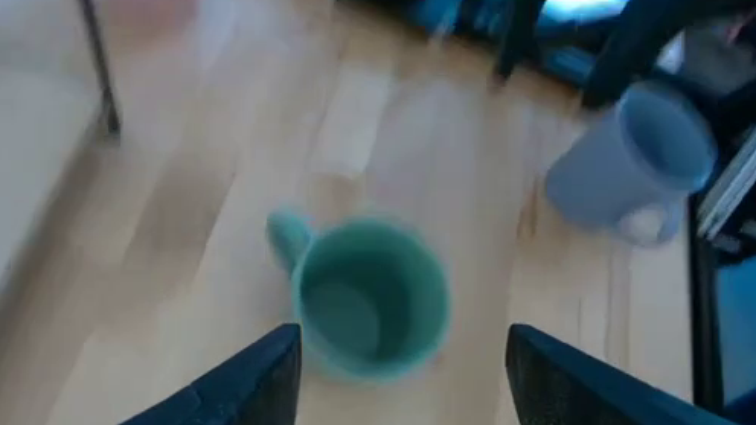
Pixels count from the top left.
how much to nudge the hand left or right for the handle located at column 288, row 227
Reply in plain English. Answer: It's 4.9 centimeters to the left.
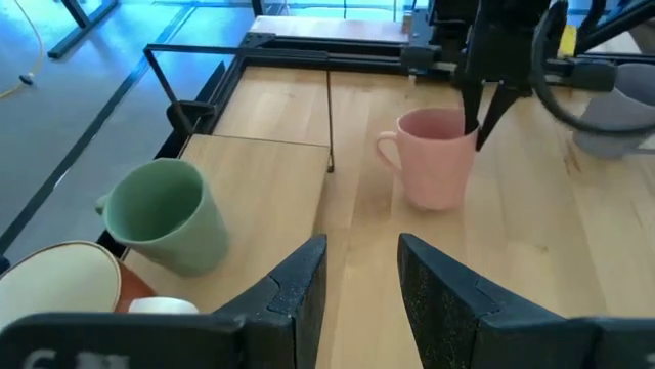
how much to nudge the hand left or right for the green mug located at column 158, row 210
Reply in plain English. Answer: It's 18.4 centimeters to the left.
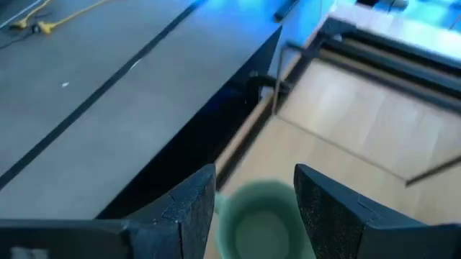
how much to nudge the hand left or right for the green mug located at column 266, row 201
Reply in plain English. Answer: It's 2.2 centimeters to the right.
